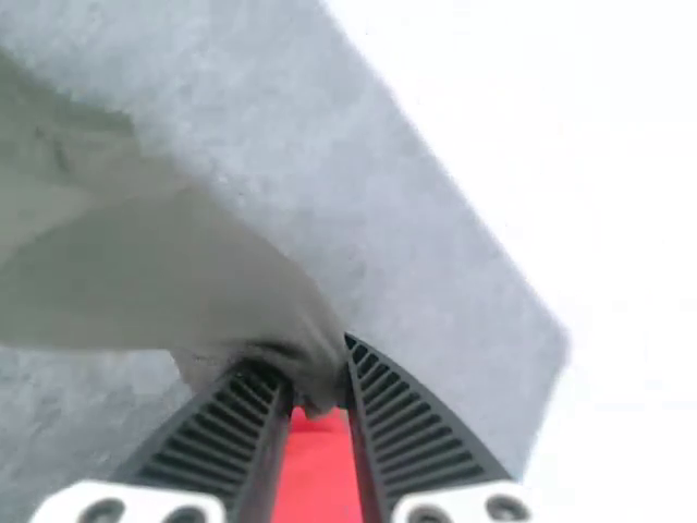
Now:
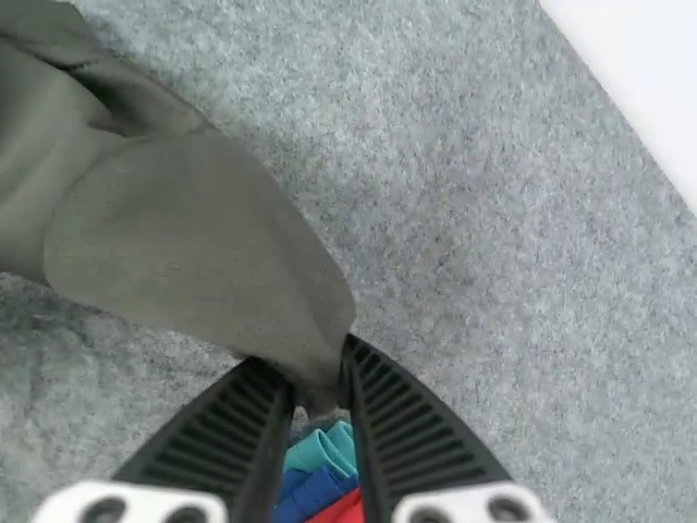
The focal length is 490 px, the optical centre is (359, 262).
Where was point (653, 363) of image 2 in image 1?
[480, 350]
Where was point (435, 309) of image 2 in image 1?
[342, 299]
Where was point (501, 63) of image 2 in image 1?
[377, 158]
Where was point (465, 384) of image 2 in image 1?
hidden
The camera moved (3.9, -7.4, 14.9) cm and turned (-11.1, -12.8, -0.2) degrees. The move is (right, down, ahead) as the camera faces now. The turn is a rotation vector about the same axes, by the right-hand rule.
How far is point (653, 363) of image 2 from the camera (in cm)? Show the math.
In image 1: (480, 350)
Lens distortion: small
Corrected for the turn = (480, 350) rotated by (11.1, 12.8, 0.2) degrees = (602, 258)
Disparity in y = 258 - 363 = -105 px
Pixels from centre = 258 - 262 = -4 px
Depth = (focal length · move down - pixels from centre · move ahead) / disparity = (490 · (-7.4) - (-4) · 14.9) / (-105) = (-3626 - (-59.6)) / (-105) = -3566.4 / (-105) = 34.0 cm
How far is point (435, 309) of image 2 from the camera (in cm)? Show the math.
In image 1: (342, 299)
Lens distortion: small
Corrected for the turn = (342, 299) rotated by (11.1, 12.8, 0.2) degrees = (453, 203)
Disparity in y = 203 - 309 = -106 px
Pixels from centre = 203 - 262 = -59 px
Depth = (focal length · move down - pixels from centre · move ahead) / disparity = (490 · (-7.4) - (-59) · 14.9) / (-106) = (-3626 - (-879.1)) / (-106) = -2746.9 / (-106) = 25.9 cm
